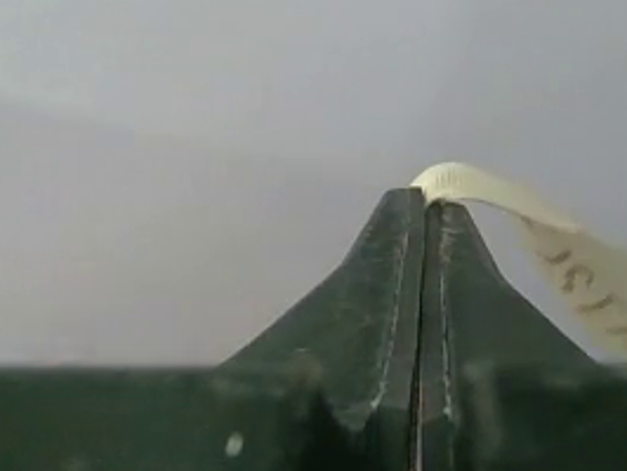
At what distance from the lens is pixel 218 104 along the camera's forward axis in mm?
748

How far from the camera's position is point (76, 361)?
95.9cm

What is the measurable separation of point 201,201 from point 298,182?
0.09 metres

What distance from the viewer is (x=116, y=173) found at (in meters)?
0.81

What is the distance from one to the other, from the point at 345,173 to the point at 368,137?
41 millimetres

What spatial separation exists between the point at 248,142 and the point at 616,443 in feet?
2.42

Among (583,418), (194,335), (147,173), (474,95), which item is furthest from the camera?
(194,335)

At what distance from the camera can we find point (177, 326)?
2.955 feet

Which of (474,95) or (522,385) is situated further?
(474,95)

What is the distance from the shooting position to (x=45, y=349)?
0.96 metres

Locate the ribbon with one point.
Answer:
(625, 300)

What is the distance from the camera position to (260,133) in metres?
0.75

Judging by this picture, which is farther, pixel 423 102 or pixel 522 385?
pixel 423 102

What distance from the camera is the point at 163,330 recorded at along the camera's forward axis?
2.982 ft

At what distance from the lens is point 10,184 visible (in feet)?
2.77

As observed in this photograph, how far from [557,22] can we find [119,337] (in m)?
0.52

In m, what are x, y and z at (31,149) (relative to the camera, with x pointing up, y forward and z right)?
(0.075, 0.817, -0.236)

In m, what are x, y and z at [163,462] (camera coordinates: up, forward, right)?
(-0.008, 0.034, -0.005)
